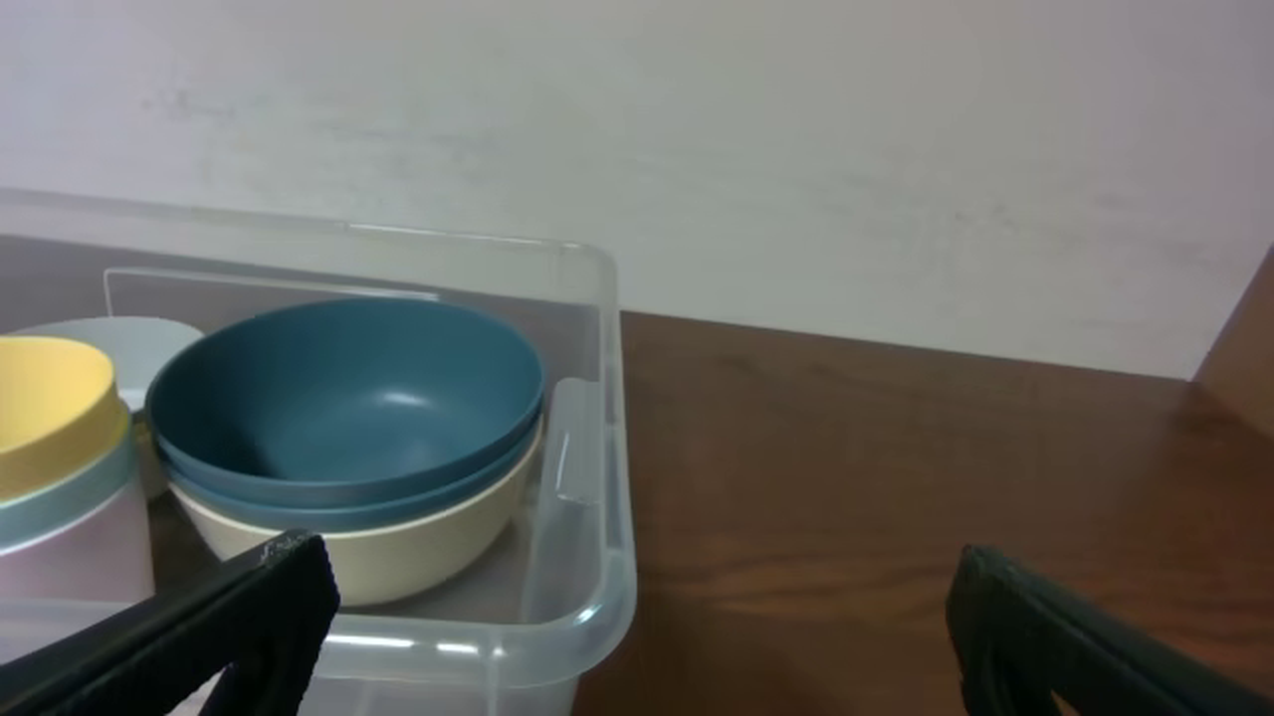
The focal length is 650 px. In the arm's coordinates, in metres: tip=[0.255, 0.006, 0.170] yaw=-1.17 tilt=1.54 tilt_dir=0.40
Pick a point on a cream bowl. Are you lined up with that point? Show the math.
Cream bowl: pixel (430, 541)
Where the gripper would land if lowered straight down: below the image
Gap right in the image ≈ -0.073 m
Gap up in the image ≈ 0.124 m
Image right, in the arm's axes = (cos(yaw), sin(yaw)) = (cos(-1.17), sin(-1.17)) = (0.390, -0.921)
Image up, in the arm's axes = (-sin(yaw), cos(yaw)) = (0.921, 0.390)
Move = gap right · image right + gap up · image up = -0.073 · (0.390, -0.921) + 0.124 · (0.921, 0.390) = (0.086, 0.116) m
New position = tip + move = (0.255, 0.006) + (0.086, 0.116) = (0.341, 0.122) m
Distance to move = √(0.086² + 0.116²) = 0.144 m
Lined up (within 0.02 m)? 0.144 ≥ 0.02, so no
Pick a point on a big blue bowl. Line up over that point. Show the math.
Big blue bowl: pixel (341, 388)
Where the gripper would land if lowered straight down: below the image
Gap right in the image ≈ -0.152 m
Gap up in the image ≈ 0.233 m
Image right, in the arm's axes = (cos(yaw), sin(yaw)) = (cos(-1.17), sin(-1.17)) = (0.390, -0.921)
Image up, in the arm's axes = (-sin(yaw), cos(yaw)) = (0.921, 0.390)
Move = gap right · image right + gap up · image up = -0.152 · (0.390, -0.921) + 0.233 · (0.921, 0.390) = (0.155, 0.231) m
New position = tip + move = (0.255, 0.006) + (0.155, 0.231) = (0.410, 0.237) m
Distance to move = √(0.155² + 0.231²) = 0.278 m
Already lined up (within 0.02 m)? 0.278 ≥ 0.02, so no
